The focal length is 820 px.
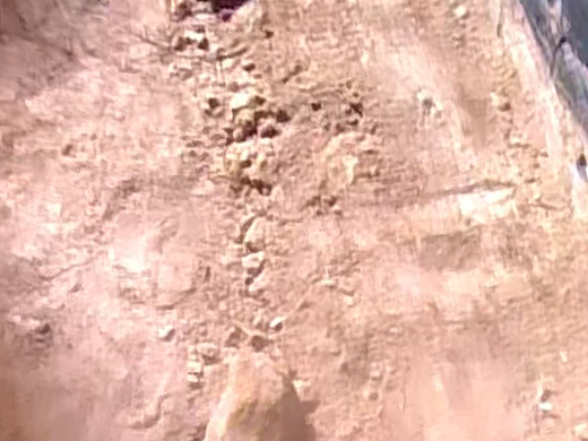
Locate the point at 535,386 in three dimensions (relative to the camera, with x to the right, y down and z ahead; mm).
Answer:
(196, 134, 643)

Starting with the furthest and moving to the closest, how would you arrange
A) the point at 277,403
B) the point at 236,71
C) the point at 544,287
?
the point at 236,71 → the point at 544,287 → the point at 277,403

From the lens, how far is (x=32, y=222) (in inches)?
29.66

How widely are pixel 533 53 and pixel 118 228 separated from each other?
1.331ft

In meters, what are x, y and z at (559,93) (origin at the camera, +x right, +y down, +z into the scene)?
(0.235, -0.112, 0.709)

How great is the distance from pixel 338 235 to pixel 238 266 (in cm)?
9.3

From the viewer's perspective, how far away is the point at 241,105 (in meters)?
0.79

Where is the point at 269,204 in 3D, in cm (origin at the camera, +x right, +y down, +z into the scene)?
(-2.0, -1.4, 75.1)

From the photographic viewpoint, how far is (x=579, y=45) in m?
0.64

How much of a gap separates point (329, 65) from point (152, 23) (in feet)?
0.61

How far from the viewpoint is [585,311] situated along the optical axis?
2.219 ft

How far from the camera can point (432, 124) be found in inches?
30.76

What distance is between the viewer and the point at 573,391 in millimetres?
638

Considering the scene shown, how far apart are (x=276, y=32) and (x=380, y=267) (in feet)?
0.89

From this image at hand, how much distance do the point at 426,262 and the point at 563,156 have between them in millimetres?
157

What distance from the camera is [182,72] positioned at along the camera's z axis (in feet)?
2.69

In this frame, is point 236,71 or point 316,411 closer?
point 316,411

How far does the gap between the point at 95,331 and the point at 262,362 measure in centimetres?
15.4

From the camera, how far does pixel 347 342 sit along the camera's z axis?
66.2 cm

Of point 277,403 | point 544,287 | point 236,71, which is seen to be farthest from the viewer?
point 236,71

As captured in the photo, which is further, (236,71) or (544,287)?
(236,71)

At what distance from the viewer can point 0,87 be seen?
2.720 feet
